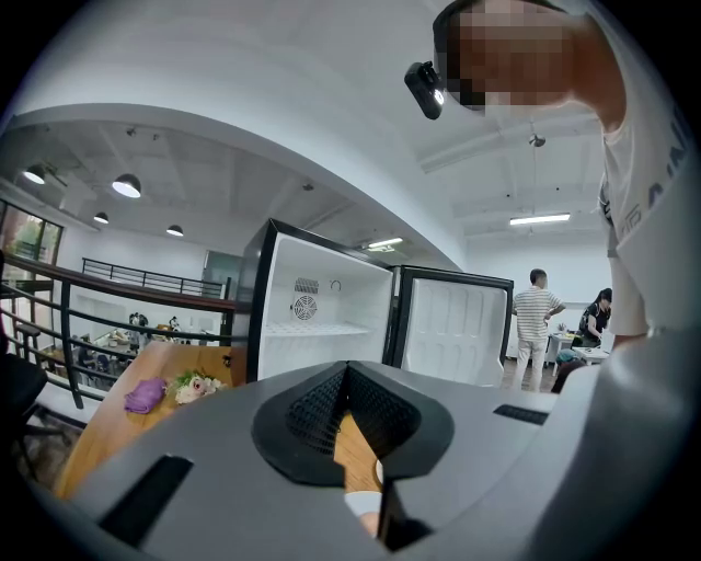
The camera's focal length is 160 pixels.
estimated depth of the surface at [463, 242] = 384 centimeters
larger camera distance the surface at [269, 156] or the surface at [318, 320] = the surface at [269, 156]
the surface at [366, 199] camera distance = 163 centimeters
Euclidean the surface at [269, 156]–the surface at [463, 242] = 466 centimeters
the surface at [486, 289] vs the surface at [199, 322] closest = the surface at [486, 289]
